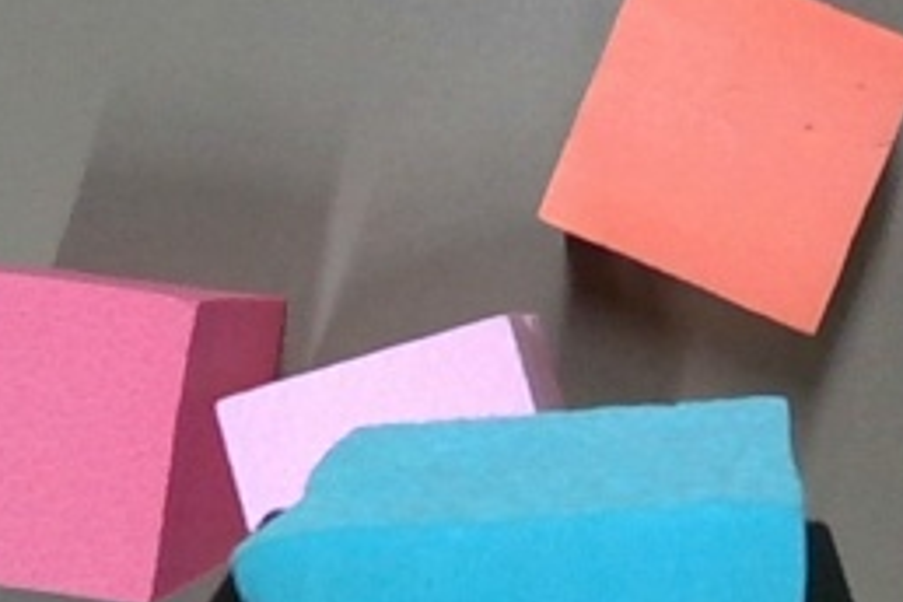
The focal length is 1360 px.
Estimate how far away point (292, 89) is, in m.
0.332
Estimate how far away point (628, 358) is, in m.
0.321
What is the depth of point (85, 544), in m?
0.263
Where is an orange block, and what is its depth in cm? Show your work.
Position in the image: (733, 138)
Opposite edges: (596, 77), (871, 191)
Size in pixels = sqrt((871 - 596)^2 + (191 - 77)^2) = 298 px
Actual size ≈ 5.8 cm
Depth = focal length * actual size / size in pixels = 1360 * 5.8 / 298 = 26.5 cm
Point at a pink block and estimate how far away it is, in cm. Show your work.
Position in the image: (47, 449)
Opposite edges: (51, 589), (96, 277)
Size in pixels = sqrt((96 - 51)^2 + (589 - 277)^2) = 315 px
Actual size ≈ 6.1 cm
Depth = focal length * actual size / size in pixels = 1360 * 6.1 / 315 = 26.3 cm
